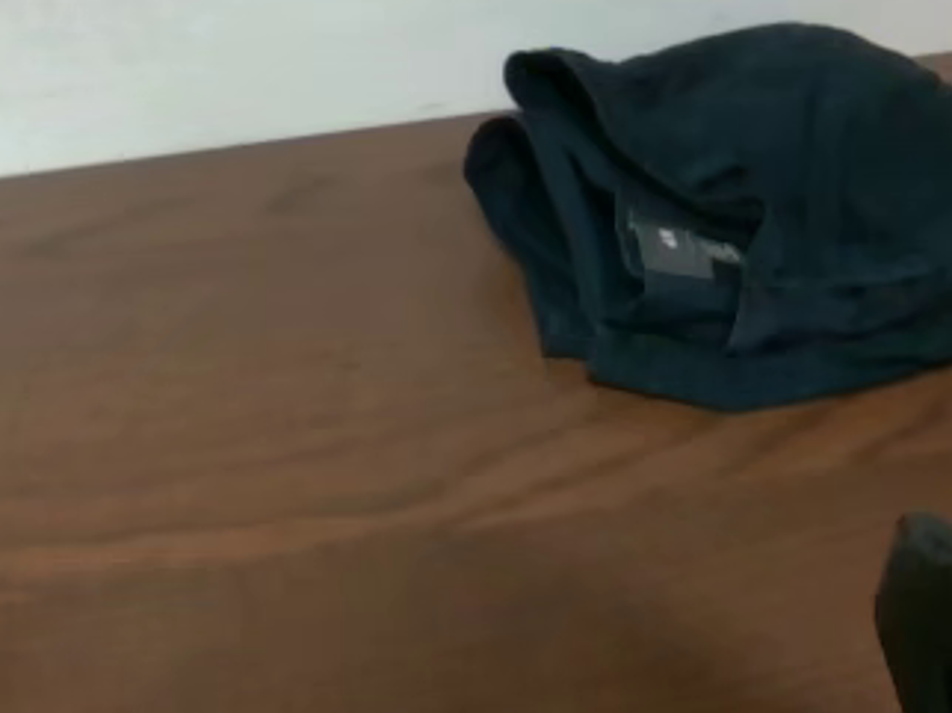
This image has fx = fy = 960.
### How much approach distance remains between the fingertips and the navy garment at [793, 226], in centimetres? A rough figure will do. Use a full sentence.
Depth-wise, along the approach, the navy garment at [793, 226] lies in front of the fingers by 31cm.

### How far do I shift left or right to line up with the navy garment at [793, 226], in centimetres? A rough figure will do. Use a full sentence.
Measured left/right from the fingertips, the navy garment at [793, 226] sits 17cm to the right.

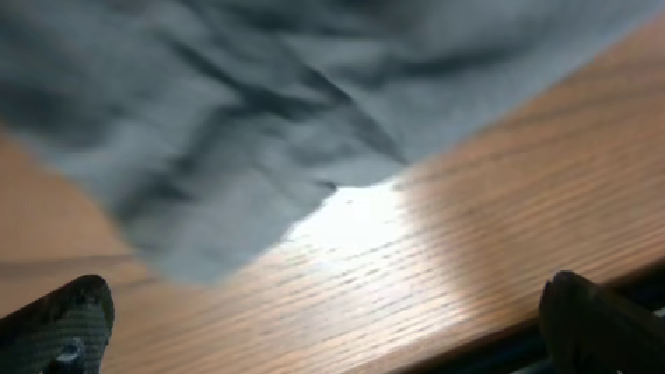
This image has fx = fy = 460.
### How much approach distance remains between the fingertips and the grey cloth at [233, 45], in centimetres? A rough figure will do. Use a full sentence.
Depth-wise, along the approach, the grey cloth at [233, 45] lies in front of the fingers by 8cm.

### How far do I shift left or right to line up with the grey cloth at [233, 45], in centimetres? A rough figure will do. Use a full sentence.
Measured left/right from the fingertips, the grey cloth at [233, 45] sits 3cm to the left.

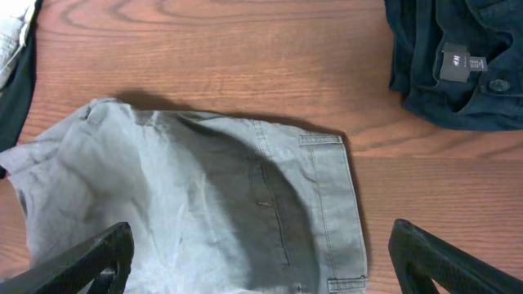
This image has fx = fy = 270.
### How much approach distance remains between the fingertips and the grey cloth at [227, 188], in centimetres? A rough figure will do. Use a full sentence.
Depth-wise, along the approach, the grey cloth at [227, 188] lies in front of the fingers by 16cm.

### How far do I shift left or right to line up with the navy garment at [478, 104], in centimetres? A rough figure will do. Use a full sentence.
Measured left/right from the fingertips, the navy garment at [478, 104] sits 23cm to the right.

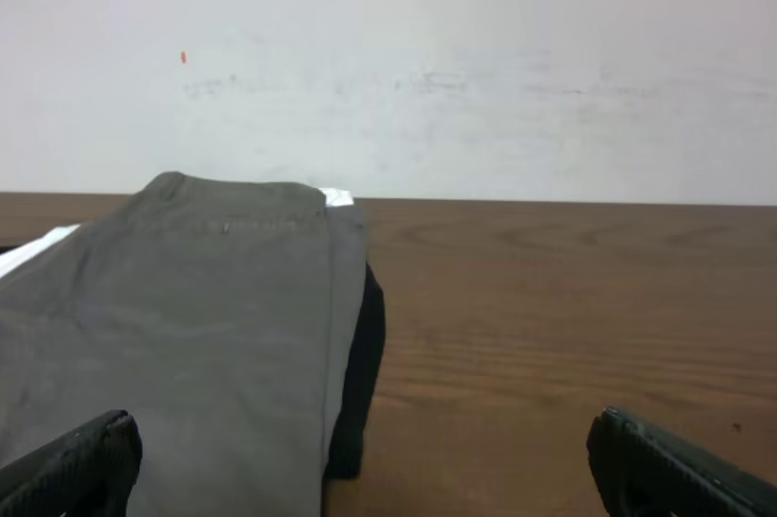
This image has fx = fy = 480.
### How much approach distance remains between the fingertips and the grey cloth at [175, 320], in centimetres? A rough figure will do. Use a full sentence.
Depth-wise, along the approach, the grey cloth at [175, 320] lies in front of the fingers by 22cm.

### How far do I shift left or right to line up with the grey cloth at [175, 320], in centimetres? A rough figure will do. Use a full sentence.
Measured left/right from the fingertips, the grey cloth at [175, 320] sits 14cm to the left.

